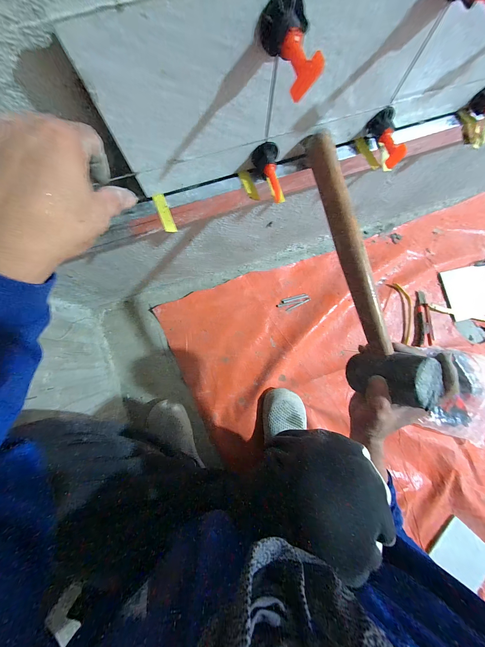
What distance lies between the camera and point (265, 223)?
477 mm

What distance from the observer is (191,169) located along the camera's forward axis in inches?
10.06

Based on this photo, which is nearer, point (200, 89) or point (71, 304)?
point (200, 89)

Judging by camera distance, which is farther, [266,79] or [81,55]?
[266,79]

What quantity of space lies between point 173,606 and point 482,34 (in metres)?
0.761

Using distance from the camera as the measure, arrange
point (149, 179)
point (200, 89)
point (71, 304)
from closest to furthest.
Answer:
point (200, 89) < point (149, 179) < point (71, 304)

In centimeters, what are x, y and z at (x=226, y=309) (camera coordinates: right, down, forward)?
(-4.6, -4.2, 65.0)

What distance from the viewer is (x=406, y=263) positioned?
2.257 ft

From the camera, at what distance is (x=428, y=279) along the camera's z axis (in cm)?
67.9

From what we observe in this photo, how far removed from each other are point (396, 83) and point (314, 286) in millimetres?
448

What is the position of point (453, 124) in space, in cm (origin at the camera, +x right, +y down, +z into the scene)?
(29.4, -27.6, 31.5)

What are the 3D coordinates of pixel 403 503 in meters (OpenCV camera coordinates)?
(0.427, 0.477, 0.602)

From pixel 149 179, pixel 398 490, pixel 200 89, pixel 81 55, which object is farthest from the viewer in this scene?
pixel 398 490

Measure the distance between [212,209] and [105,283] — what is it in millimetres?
338

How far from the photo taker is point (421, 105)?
0.276m

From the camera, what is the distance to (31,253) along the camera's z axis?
0.139 meters

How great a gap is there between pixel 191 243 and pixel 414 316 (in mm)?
656

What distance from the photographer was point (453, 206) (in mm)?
721

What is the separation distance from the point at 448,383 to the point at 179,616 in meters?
0.473

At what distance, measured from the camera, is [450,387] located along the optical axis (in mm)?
255

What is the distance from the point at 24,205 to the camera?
133mm

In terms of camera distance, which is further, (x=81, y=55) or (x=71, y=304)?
(x=71, y=304)

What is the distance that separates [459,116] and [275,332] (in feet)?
1.641
